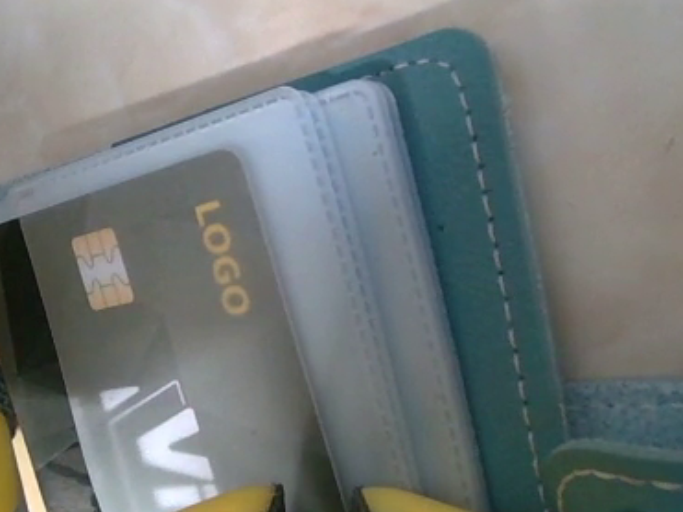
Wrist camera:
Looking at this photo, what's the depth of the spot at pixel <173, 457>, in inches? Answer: I'd estimate 4.0 in.
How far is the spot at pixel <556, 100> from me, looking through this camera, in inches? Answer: I'd estimate 3.2 in.
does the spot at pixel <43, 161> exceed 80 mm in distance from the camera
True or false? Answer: true
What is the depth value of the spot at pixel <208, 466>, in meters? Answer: 0.099 m or so.
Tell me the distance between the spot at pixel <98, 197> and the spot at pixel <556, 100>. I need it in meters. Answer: Just about 0.062 m.
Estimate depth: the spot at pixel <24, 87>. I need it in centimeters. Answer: The depth is 11.9 cm.
